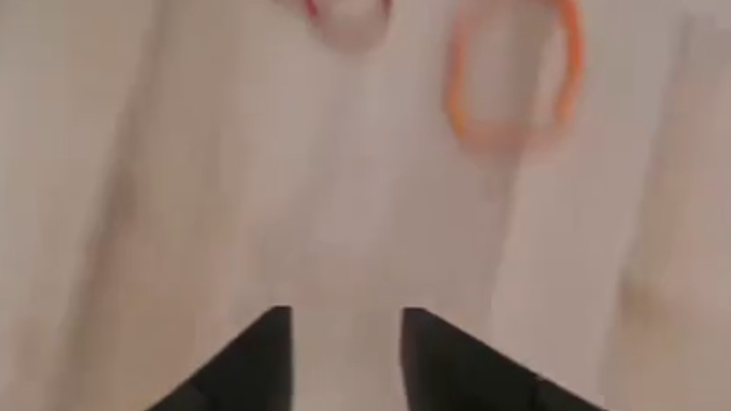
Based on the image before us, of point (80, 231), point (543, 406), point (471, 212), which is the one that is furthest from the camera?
point (471, 212)

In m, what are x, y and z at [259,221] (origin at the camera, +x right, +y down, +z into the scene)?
(-0.037, 0.006, 0.196)

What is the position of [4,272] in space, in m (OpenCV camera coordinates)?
(-0.123, 0.023, 0.180)

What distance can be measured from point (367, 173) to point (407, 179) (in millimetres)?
14

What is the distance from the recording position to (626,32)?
22.5 centimetres

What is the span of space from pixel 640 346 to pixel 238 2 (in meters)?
0.188

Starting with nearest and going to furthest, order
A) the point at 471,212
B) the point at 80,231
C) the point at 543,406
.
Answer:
the point at 543,406, the point at 80,231, the point at 471,212

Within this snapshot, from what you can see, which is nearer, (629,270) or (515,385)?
(515,385)

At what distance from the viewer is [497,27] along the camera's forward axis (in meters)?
0.217

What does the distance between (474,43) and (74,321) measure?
0.563 feet

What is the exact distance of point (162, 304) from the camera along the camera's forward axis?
187 mm

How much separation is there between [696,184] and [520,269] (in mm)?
73

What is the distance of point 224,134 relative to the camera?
7.76 inches

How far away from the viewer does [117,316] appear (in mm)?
184

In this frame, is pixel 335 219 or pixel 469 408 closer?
pixel 469 408

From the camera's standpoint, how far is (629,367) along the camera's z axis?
21.1 centimetres

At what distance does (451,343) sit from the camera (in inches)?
3.46

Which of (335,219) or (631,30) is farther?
(631,30)

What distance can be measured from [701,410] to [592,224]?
7.6 cm

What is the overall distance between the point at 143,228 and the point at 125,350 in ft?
0.137

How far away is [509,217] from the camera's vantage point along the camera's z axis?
21.0 cm

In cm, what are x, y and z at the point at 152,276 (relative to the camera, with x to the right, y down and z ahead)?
(-7.3, 2.4, 18.8)

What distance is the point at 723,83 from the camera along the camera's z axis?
9.01 inches
